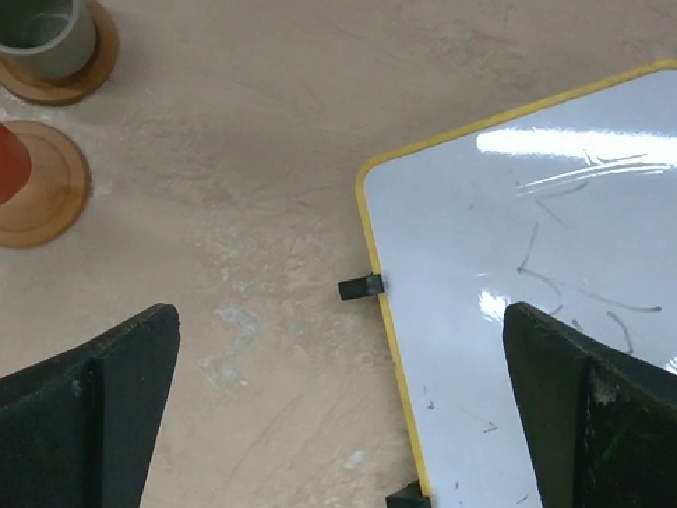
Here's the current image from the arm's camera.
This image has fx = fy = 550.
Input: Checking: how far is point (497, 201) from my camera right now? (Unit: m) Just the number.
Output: 0.33
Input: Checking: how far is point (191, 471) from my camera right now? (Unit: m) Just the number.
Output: 0.37
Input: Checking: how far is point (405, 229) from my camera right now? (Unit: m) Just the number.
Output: 0.36
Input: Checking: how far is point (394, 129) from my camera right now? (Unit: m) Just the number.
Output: 0.42
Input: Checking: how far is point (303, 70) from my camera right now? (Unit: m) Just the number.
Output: 0.41
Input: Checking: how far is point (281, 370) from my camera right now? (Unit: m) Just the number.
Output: 0.39
